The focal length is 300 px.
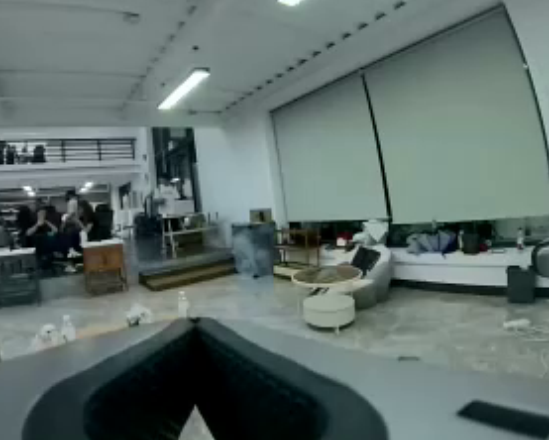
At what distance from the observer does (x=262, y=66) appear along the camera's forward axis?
3694 mm

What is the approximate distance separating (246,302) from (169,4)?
318.9 cm

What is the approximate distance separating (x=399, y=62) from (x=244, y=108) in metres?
2.629

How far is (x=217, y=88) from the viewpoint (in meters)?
4.173

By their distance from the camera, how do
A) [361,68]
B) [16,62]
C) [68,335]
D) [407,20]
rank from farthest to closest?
1. [361,68]
2. [407,20]
3. [16,62]
4. [68,335]

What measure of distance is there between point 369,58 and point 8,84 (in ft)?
14.386

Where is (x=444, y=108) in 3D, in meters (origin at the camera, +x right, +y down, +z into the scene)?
(1.877, -1.121, 3.034)

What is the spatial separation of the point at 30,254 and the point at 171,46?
10.839 ft

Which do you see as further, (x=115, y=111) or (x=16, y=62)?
(x=115, y=111)

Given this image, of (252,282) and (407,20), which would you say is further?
(252,282)

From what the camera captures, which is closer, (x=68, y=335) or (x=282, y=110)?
(x=68, y=335)

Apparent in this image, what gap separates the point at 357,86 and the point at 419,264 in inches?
87.80

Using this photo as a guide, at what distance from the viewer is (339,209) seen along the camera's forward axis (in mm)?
4237

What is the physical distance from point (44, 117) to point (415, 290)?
5344 millimetres

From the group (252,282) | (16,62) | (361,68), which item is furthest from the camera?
(252,282)

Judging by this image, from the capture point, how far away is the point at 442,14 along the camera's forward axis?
262.8 centimetres

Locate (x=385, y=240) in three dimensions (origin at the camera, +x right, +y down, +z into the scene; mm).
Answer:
(1329, 261, 3677)

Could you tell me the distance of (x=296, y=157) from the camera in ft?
15.173

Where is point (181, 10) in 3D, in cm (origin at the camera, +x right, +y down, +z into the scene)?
(-72.1, -181.3, 211.0)

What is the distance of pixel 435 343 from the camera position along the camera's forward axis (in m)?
2.148

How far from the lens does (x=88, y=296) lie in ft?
12.212

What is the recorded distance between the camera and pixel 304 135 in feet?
14.577

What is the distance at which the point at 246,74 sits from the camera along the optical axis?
151.47 inches
